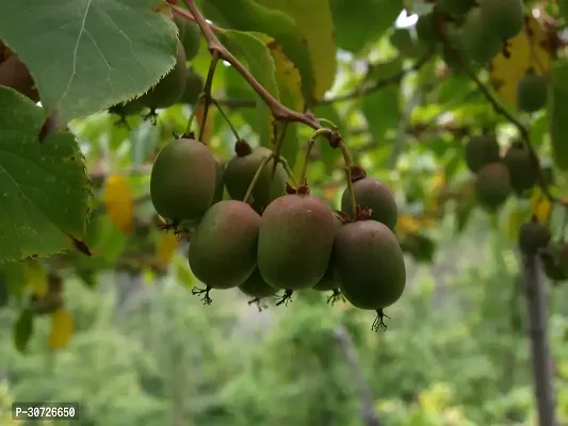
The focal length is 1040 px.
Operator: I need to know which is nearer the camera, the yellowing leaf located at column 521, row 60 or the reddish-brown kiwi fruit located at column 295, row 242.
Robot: the reddish-brown kiwi fruit
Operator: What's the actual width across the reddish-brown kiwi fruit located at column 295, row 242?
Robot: 1 inch
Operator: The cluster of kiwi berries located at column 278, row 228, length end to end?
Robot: 3 inches
